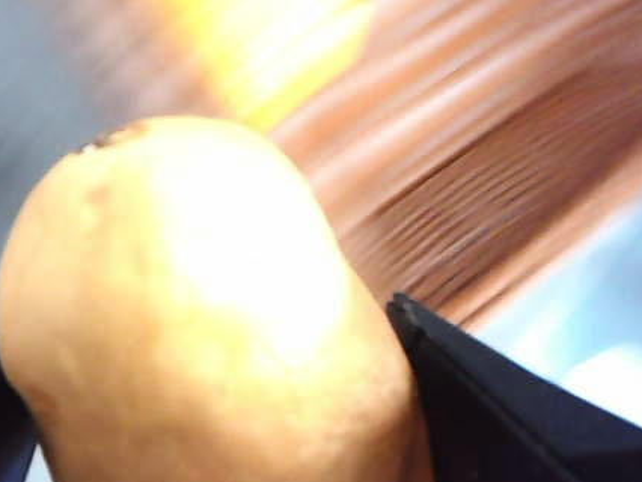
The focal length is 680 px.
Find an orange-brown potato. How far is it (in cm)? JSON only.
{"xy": [210, 374], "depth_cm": 8.0}
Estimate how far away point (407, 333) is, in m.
0.119
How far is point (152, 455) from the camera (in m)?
0.083
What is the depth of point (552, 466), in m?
0.080
